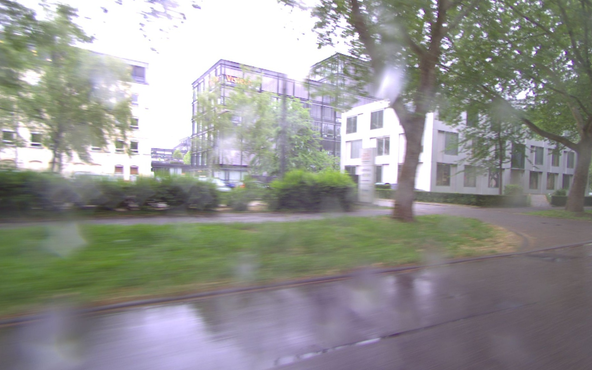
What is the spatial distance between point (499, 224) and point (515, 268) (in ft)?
23.2

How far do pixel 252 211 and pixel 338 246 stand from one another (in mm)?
6534

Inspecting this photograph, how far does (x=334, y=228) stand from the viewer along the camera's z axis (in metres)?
10.3

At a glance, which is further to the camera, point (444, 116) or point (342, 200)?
point (444, 116)

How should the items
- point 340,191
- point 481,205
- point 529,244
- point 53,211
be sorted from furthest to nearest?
point 481,205
point 340,191
point 53,211
point 529,244

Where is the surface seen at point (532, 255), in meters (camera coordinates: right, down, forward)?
(5.81, 1.67, 8.17)

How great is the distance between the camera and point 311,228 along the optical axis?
9.15 meters

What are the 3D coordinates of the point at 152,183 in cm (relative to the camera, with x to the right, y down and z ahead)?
(-551, -5, 1287)

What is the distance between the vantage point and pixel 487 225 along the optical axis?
12.2 m

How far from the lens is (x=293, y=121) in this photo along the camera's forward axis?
45847 mm

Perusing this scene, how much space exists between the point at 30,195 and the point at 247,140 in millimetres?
23578

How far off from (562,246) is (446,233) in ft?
11.4

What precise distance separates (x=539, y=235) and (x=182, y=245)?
38.0 ft

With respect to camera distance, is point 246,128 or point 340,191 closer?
point 340,191

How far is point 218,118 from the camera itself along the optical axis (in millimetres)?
34332

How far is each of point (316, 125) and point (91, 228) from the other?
41.8 meters

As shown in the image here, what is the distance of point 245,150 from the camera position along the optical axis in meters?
34.0

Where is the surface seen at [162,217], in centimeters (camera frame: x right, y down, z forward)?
(-448, 106, 1119)

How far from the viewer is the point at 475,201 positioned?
23353 mm

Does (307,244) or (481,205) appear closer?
(307,244)

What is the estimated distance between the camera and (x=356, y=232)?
9.20 meters

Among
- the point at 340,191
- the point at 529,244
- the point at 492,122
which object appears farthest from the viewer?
the point at 492,122

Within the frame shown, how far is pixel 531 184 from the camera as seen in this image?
4806 cm
